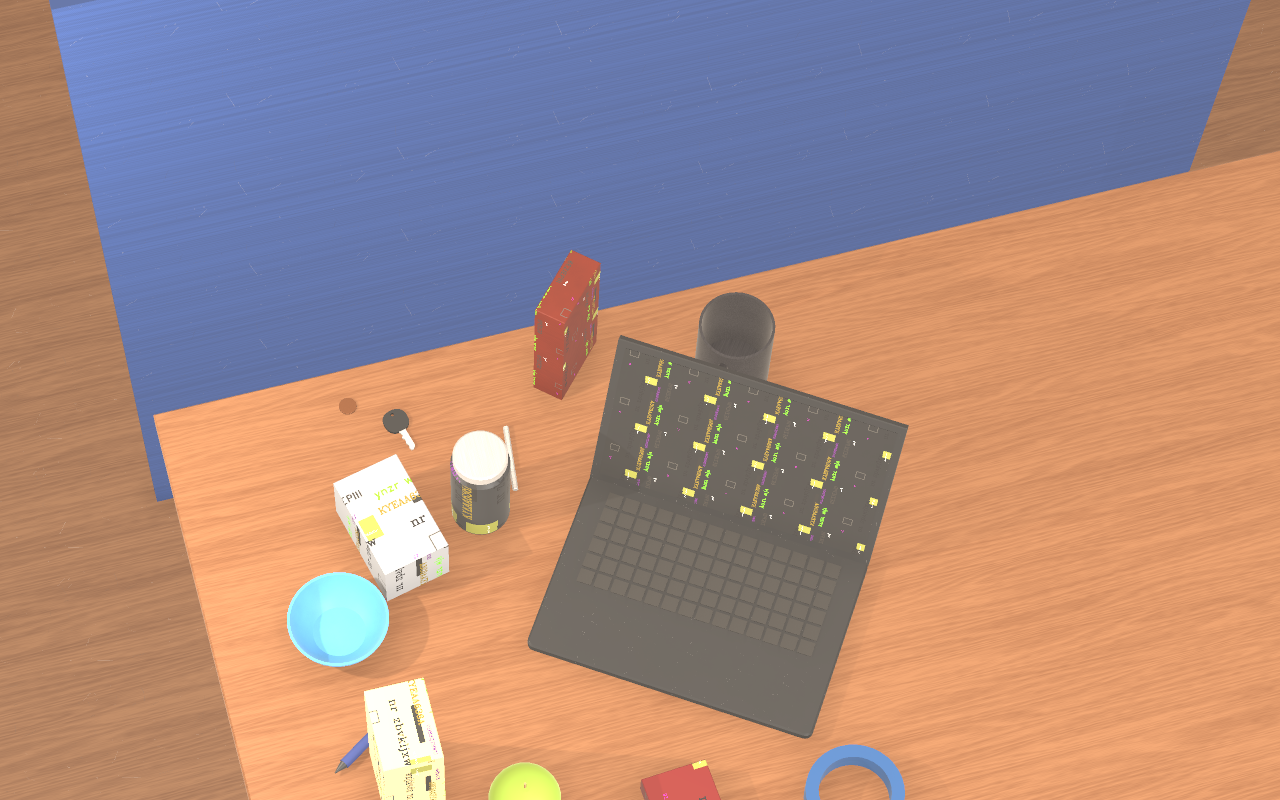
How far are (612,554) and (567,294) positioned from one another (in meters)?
0.285

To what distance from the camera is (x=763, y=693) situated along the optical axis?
134.57 inches

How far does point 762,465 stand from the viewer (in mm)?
3451

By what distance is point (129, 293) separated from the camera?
3.726m

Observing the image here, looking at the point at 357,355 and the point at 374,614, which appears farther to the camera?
the point at 357,355

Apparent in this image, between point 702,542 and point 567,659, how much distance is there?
0.199 meters

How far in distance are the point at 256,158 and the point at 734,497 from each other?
2.104 ft

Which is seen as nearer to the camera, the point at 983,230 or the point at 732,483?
the point at 732,483

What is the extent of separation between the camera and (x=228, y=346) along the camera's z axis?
12.795 feet

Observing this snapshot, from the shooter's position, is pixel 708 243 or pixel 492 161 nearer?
pixel 492 161

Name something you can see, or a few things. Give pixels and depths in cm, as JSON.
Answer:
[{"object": "box", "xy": [391, 527], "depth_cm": 342.6}, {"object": "bowl", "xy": [338, 619], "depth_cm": 344.7}]

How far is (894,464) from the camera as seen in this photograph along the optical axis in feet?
11.160

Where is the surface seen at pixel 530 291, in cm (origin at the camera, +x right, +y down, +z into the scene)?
(-13.5, -13.3, 399.5)

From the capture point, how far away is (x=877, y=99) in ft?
12.550

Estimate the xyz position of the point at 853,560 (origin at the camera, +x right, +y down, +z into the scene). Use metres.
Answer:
(0.229, 0.173, 3.493)

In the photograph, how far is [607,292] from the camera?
13.299 ft

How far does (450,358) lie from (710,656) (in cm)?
45.7

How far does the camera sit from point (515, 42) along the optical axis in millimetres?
3497
